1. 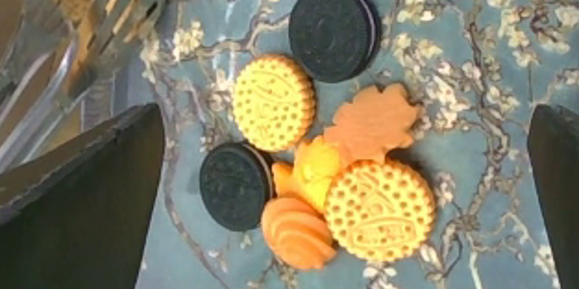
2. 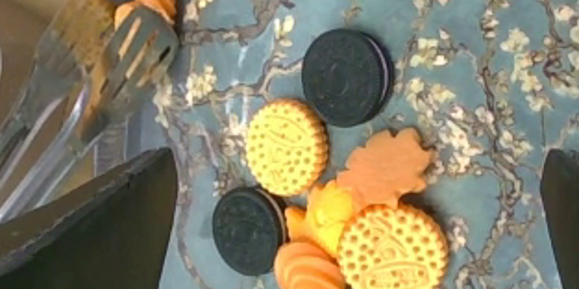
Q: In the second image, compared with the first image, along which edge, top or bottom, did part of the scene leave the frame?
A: Bottom
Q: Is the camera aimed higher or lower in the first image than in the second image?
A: Lower
